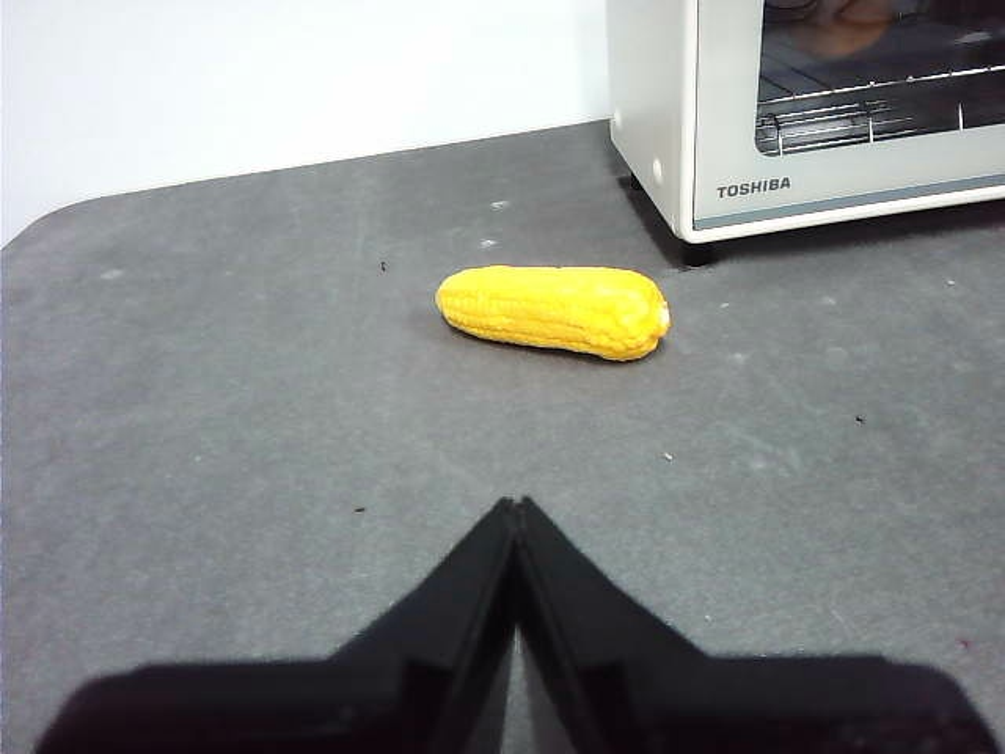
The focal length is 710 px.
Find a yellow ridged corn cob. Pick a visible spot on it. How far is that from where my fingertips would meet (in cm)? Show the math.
Where the fingertips would meet: pixel (519, 549), depth ≈ 12.3 cm
Yellow ridged corn cob: pixel (608, 313), depth ≈ 34.2 cm
Ahead = object depth - fingertip depth = 34.2 - 12.3 = 21.9 cm
Right of the fingertips ≈ 4.4 cm
Down from the fingertips ≈ -6.1 cm
Total distance = √(ahead² + right² + down²) = √(21.9² + 4.4² + (-6.1)²) = 23.2 cm
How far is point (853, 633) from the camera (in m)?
0.224
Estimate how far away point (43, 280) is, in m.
0.551
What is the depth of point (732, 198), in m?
0.400
